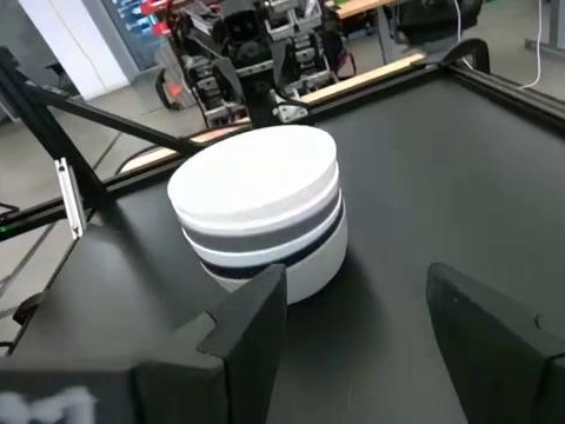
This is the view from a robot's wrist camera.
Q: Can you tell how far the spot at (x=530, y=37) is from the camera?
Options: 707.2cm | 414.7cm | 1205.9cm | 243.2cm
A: 243.2cm
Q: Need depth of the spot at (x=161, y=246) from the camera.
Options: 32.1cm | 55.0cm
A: 55.0cm
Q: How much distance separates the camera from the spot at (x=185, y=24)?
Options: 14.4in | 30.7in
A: 30.7in
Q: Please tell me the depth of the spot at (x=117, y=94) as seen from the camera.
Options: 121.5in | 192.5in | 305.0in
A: 192.5in
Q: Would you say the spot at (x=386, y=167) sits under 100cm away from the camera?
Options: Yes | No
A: Yes
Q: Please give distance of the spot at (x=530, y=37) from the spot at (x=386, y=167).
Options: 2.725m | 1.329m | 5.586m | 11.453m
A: 2.725m
